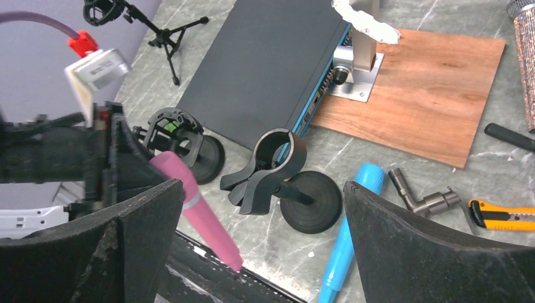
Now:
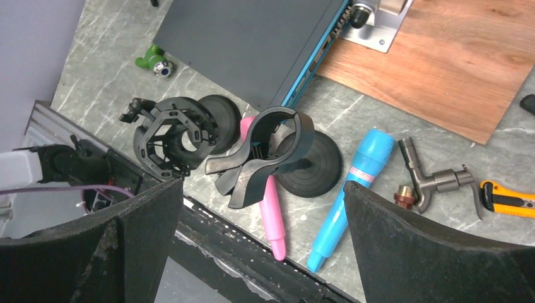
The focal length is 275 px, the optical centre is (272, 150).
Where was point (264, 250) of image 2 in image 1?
[275, 292]
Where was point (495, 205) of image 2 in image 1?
[486, 221]
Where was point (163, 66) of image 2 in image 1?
hidden
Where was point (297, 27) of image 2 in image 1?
[291, 88]
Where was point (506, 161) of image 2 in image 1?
[487, 181]
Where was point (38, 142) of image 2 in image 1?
[64, 206]
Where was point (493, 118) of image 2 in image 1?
[464, 144]
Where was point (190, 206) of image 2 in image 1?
[203, 254]
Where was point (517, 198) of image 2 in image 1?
[503, 212]
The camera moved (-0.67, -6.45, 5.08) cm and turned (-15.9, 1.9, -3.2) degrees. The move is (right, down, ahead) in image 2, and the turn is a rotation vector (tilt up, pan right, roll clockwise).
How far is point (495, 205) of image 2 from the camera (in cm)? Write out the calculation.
In image 1: (486, 221)
Lens distortion: small
Corrected for the turn = (486, 221) rotated by (15.9, -1.9, 3.2) degrees = (462, 153)
Parallax in y = 153 - 205 = -52 px
Pixels from centre = 153 - 150 = 3 px
Depth = (focal length * move down - pixels from centre * move ahead) / parallax = (275 * (-6.45) - 3 * 5.08) / (-52) = (-1773.75 - 15.24) / (-52) = -1788.99 / (-52) = 34.4 cm
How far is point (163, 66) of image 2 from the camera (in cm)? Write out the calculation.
In image 1: hidden, so can't triangulate
Depth by eye ≈ 52.1 cm
